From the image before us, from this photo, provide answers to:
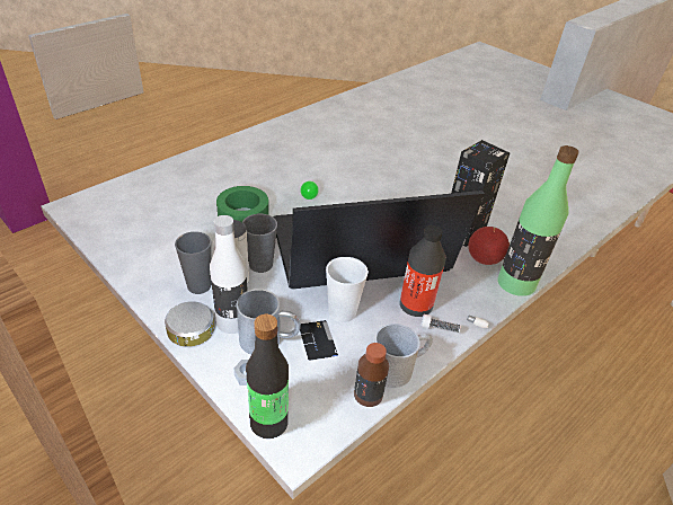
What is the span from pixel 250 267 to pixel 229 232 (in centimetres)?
26.4

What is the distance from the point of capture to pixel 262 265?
3.633ft

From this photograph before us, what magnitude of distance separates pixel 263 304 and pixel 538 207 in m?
0.509

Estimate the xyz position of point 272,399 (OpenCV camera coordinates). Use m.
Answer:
(-0.090, 0.207, 0.774)

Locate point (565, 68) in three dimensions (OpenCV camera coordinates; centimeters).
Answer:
(66.5, -53.5, 170.8)

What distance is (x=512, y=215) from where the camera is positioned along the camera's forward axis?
1.325 metres

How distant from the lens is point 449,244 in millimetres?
1091

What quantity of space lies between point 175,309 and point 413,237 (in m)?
0.453

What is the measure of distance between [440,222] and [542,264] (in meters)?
0.215

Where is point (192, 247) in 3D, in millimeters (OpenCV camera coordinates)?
(-273, -9, 1050)

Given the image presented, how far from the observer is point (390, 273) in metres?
1.122

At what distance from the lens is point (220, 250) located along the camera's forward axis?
888 millimetres

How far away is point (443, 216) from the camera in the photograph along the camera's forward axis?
1025 mm

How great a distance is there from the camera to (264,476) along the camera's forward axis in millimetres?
1655

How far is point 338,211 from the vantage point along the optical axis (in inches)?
37.47

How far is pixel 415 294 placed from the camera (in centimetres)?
102.4

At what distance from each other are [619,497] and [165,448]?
4.570 ft
